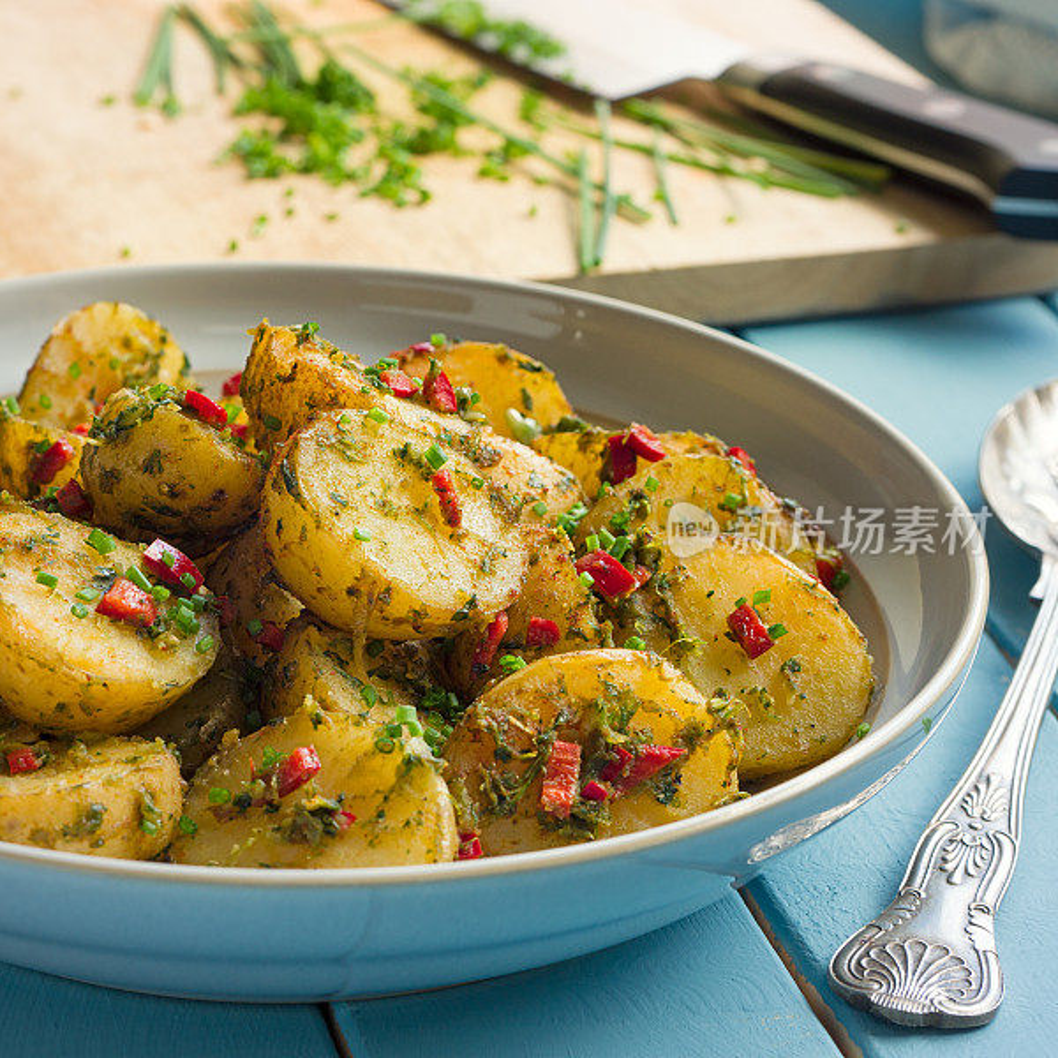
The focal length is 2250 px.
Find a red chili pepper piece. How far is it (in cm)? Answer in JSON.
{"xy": [639, 766], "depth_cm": 42.4}
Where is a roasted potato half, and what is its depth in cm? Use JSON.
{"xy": [52, 797], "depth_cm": 40.0}
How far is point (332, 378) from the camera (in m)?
0.47
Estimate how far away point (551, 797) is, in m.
0.42
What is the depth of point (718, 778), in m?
0.43
